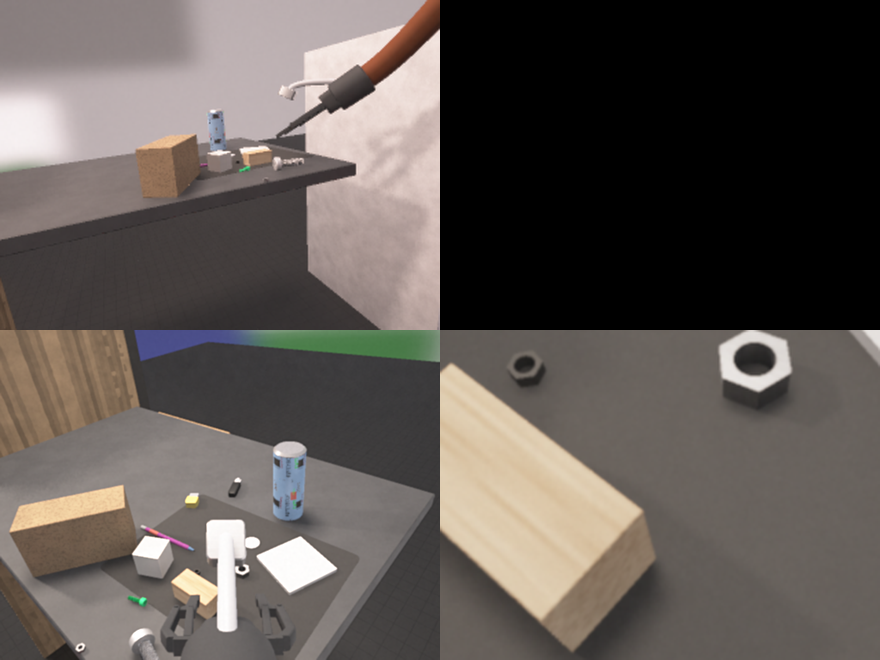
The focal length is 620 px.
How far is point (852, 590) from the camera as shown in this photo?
156mm

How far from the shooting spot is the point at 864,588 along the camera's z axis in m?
0.156

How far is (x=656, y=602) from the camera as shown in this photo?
0.160 meters

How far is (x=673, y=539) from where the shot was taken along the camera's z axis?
0.166 meters

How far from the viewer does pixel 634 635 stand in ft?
0.513
